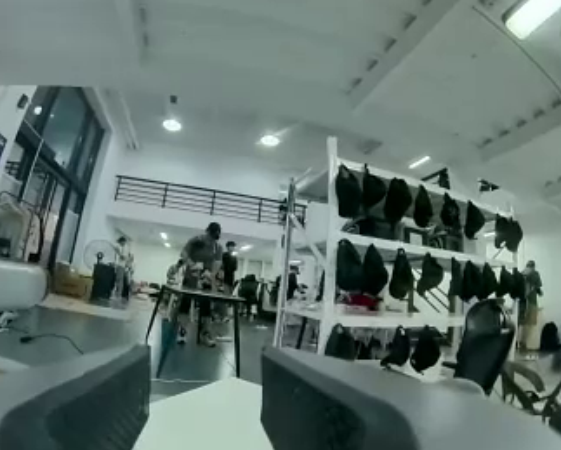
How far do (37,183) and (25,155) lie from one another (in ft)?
2.008

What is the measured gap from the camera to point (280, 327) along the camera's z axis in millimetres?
1811

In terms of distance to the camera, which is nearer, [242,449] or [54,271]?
[242,449]

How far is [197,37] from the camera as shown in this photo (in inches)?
67.41

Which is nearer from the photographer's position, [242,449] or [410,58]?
[242,449]

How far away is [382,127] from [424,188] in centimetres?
132.4

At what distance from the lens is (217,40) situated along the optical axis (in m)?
1.773

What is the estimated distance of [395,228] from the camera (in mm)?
1792

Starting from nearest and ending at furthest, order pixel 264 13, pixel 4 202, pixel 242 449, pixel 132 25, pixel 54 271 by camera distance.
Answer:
pixel 242 449, pixel 132 25, pixel 264 13, pixel 4 202, pixel 54 271

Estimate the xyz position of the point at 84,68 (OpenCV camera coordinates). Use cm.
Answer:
(-162.4, -140.8, 163.9)

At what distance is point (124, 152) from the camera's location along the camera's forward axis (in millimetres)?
5914

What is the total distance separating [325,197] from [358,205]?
63.8cm

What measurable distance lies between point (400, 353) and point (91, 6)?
3041mm

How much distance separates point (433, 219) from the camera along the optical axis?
1.745 meters

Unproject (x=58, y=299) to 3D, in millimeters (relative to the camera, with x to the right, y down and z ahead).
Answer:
(-3757, 1392, 3400)

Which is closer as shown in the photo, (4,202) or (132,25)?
(132,25)

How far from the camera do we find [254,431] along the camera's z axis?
601 millimetres

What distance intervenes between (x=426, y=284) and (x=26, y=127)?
5.146 meters

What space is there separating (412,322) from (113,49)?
2.982 metres

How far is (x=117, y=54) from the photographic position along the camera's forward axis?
171.9 cm

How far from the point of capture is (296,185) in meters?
2.021

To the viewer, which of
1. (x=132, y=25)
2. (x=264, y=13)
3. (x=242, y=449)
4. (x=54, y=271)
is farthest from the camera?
(x=54, y=271)

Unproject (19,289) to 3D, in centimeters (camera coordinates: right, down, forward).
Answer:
(-12.7, 3.5, 8.7)
